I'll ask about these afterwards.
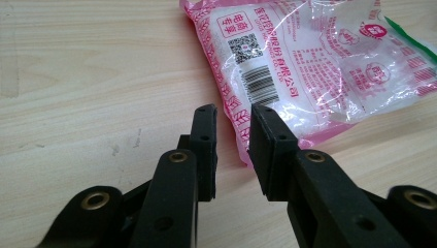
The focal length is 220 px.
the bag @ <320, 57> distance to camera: 0.190 m
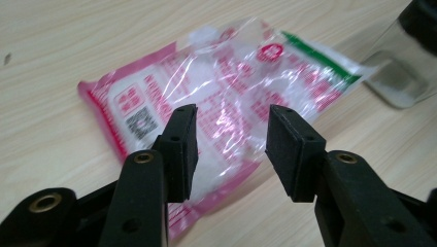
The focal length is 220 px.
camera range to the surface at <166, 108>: 0.185 m
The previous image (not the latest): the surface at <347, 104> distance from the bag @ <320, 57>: 0.046 m
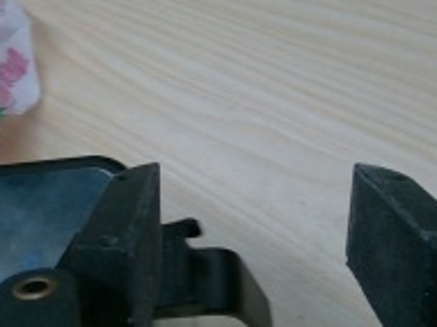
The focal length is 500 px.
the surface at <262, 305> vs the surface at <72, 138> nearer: The surface at <262, 305>
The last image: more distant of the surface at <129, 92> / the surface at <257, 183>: The surface at <129, 92>
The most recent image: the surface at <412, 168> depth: 0.232 m
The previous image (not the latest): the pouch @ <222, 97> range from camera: 0.197 m
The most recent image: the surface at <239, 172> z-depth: 0.243 m
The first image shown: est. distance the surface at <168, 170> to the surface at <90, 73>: 0.136 m
